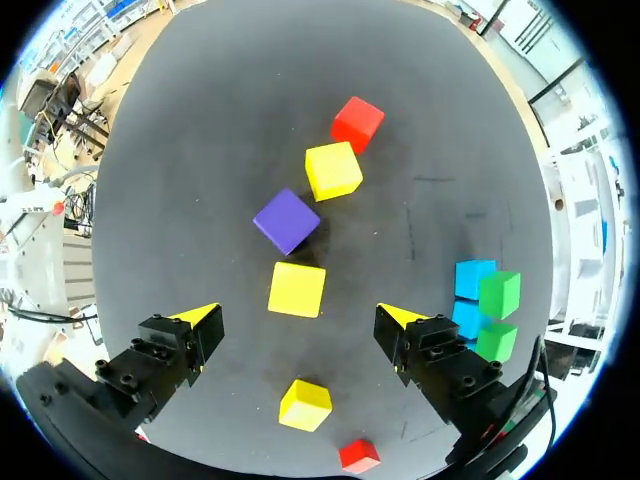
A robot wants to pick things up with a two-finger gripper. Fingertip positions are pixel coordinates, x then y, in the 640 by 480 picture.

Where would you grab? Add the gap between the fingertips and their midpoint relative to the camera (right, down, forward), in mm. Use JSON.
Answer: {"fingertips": [[260, 278], [334, 290]], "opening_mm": 52, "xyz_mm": [-6, 36, 142]}

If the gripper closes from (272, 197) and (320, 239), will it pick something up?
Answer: Yes

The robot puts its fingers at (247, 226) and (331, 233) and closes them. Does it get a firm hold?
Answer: Yes

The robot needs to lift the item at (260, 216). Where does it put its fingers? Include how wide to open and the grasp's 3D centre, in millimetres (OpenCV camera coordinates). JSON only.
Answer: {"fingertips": [[268, 200], [314, 248]], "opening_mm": 47, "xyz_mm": [-11, -6, 146]}

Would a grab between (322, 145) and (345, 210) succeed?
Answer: Yes

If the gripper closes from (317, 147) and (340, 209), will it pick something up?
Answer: Yes

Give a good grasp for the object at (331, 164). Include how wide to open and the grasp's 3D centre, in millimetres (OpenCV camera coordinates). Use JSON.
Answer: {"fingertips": [[295, 185], [363, 169]], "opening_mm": 53, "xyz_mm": [18, -41, 151]}

